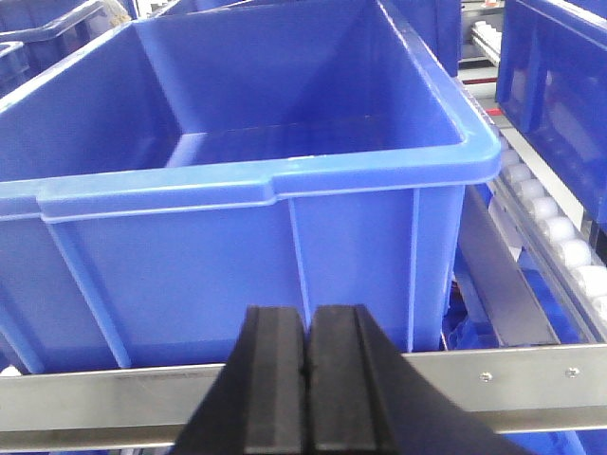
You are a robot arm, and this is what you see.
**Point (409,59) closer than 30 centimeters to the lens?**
No.

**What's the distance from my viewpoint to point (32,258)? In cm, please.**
~27.7 centimeters.

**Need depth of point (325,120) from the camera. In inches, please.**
~27.4 inches.

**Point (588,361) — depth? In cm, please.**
~31.8 centimeters.

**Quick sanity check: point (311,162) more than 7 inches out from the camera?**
Yes.

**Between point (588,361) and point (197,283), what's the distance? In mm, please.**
~265 millimeters.

